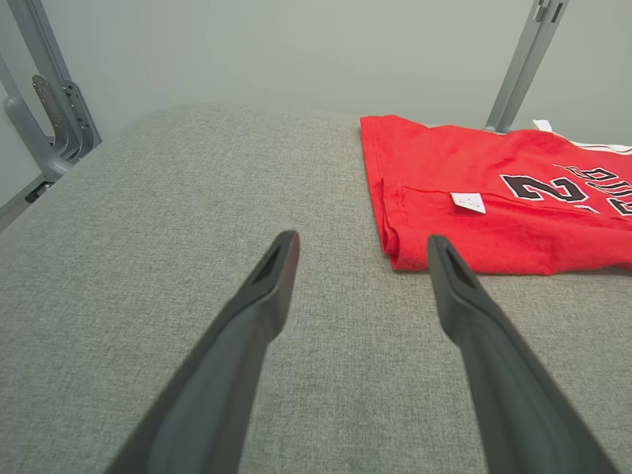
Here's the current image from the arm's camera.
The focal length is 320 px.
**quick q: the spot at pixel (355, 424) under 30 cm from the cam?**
Yes.

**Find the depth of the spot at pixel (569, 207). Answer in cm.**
26.2

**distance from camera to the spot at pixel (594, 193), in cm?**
28.4

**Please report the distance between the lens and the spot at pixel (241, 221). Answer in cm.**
25.6

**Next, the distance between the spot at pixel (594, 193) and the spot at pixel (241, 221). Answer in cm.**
33.6

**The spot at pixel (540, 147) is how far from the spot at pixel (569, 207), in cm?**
12.7

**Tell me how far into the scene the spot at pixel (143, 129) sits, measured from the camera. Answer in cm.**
37.6

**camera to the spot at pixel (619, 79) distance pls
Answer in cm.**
59.2

